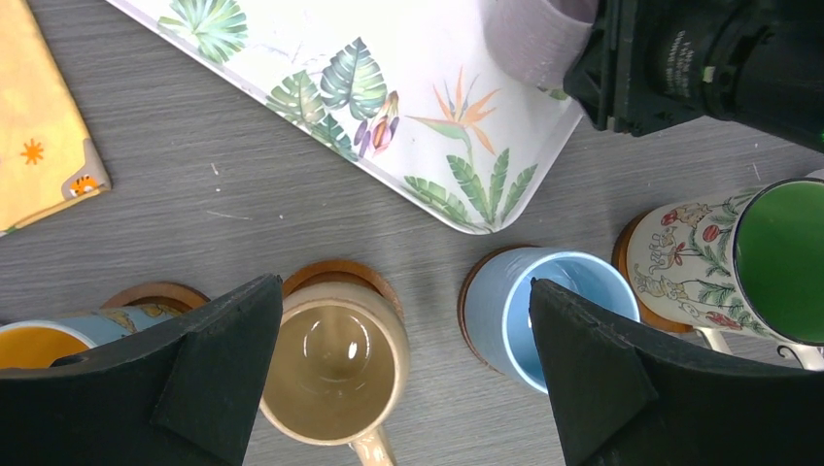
Input: How far does the leaf-patterned tray @ 373,70 sit to either side of the jaws?
Output: About 3.0cm to the left.
Input: lateral delta fingertips to the green-inside cup @ 779,235
Output: Roughly 27.5cm to the right for the green-inside cup @ 779,235.
Input: Sideways move to line up with the tan cup @ 338,369, please.
Output: Maybe 5.4cm to the left.
